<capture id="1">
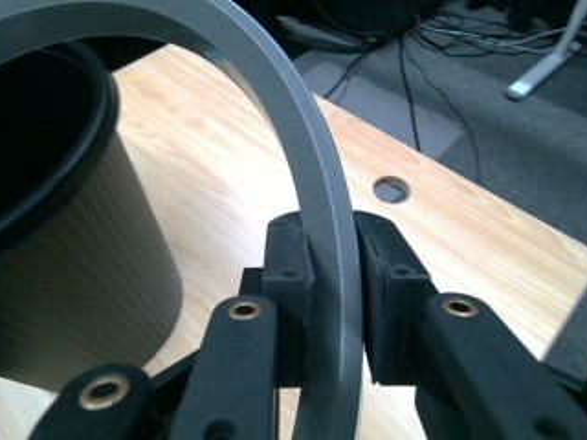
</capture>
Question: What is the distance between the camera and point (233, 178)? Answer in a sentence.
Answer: The camera sees point (233, 178) at a depth of 573 mm.

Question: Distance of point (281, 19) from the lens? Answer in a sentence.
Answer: Point (281, 19) is at a depth of 1887 mm.

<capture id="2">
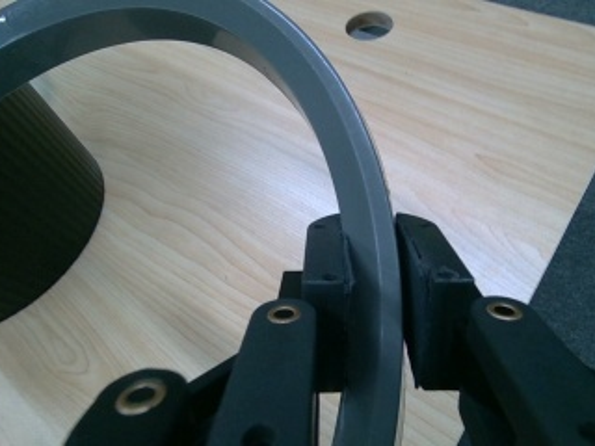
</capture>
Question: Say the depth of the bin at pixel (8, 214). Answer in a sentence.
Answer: The distance between the lens and the bin at pixel (8, 214) is 279 mm.

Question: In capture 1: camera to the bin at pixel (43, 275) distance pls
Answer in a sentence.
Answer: The estimated depth of the bin at pixel (43, 275) from the camera is 250 mm.

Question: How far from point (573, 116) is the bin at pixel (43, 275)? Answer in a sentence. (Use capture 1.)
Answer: From the bin at pixel (43, 275) to point (573, 116) it is 1876 mm.

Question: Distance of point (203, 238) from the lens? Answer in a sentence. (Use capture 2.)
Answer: From where the picture was taken, point (203, 238) is about 320 mm away.

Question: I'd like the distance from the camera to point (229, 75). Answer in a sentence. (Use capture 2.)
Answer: The distance from the camera to point (229, 75) is 418 mm.

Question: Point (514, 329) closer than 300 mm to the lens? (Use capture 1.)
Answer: no

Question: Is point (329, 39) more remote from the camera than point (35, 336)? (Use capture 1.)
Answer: yes

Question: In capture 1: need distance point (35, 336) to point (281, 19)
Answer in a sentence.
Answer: Taking depth into account, point (35, 336) and point (281, 19) are 1913 mm apart.

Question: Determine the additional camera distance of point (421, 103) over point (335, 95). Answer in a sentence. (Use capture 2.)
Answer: Point (421, 103) is more remote from the camera than point (335, 95) by 245 mm.

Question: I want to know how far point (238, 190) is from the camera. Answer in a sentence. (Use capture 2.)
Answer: The camera sees point (238, 190) at a depth of 338 mm.

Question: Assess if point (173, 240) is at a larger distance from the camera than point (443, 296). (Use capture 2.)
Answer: yes

